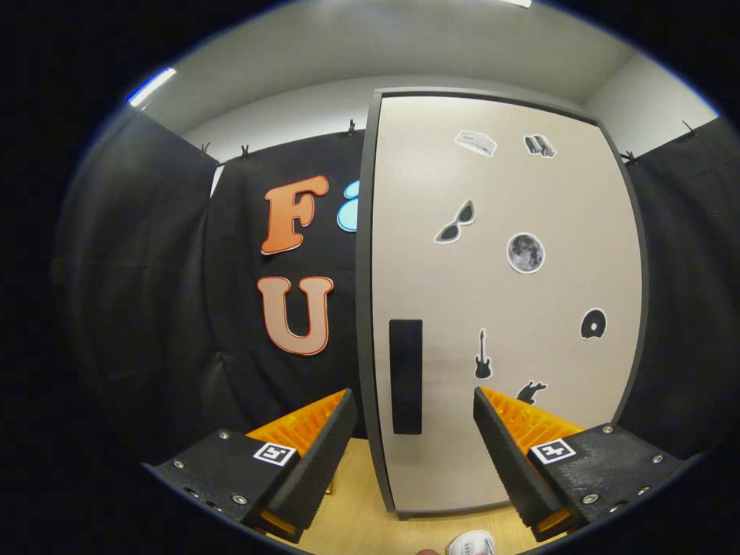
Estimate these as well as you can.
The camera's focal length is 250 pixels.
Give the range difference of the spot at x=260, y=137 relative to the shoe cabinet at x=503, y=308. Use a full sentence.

Along the optical axis, the spot at x=260, y=137 is offset behind the shoe cabinet at x=503, y=308 by 80.2 centimetres.

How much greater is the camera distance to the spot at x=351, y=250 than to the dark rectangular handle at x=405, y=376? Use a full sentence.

The extra depth of the spot at x=351, y=250 over the dark rectangular handle at x=405, y=376 is 57.9 centimetres.

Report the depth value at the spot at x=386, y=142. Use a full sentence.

From the lens, the spot at x=386, y=142 is about 26.0 centimetres away.

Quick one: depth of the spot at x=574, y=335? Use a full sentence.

The spot at x=574, y=335 appears at a camera distance of 20.2 centimetres.

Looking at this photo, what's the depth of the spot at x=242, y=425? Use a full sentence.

In camera coordinates, the spot at x=242, y=425 has a depth of 78.0 centimetres.

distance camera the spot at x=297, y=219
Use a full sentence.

In camera coordinates, the spot at x=297, y=219 has a depth of 86.4 centimetres.

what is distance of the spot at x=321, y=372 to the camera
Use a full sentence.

The spot at x=321, y=372 has a depth from the camera of 79.7 centimetres.

